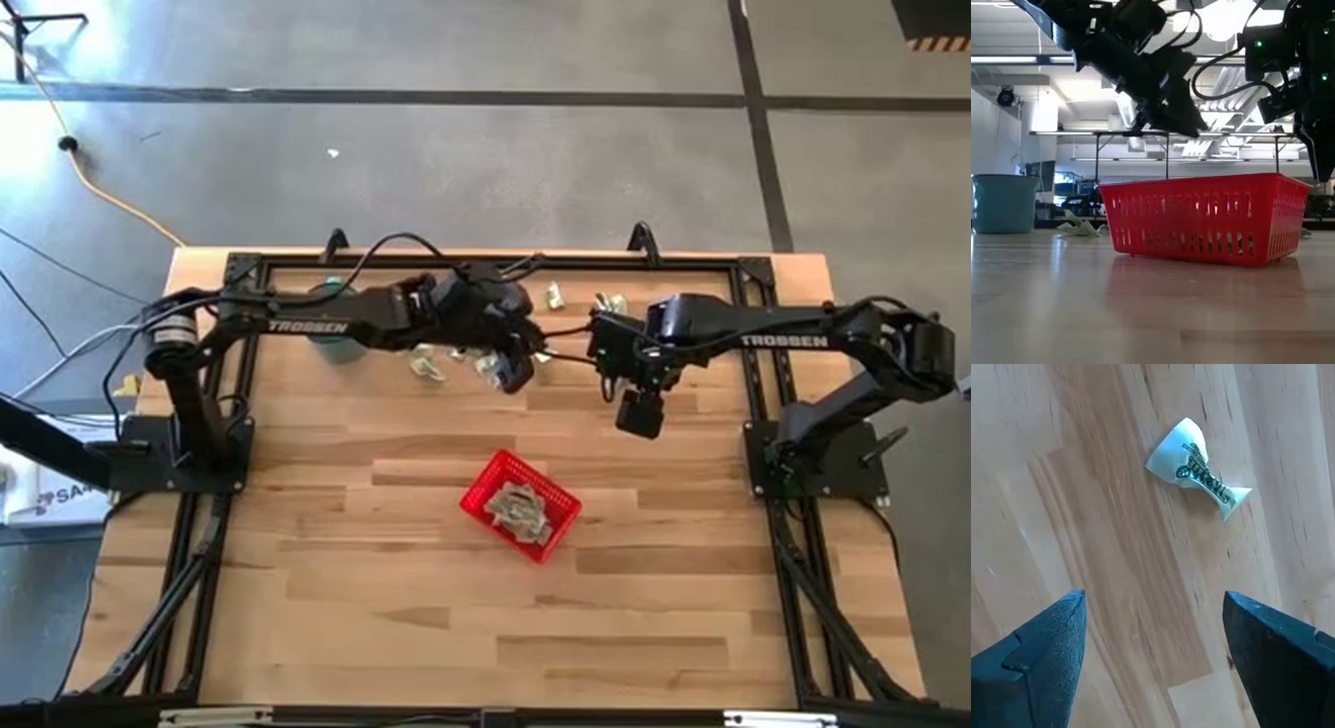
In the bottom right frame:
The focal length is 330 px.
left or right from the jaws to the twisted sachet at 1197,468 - Right
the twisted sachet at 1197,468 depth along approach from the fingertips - 3.2 in
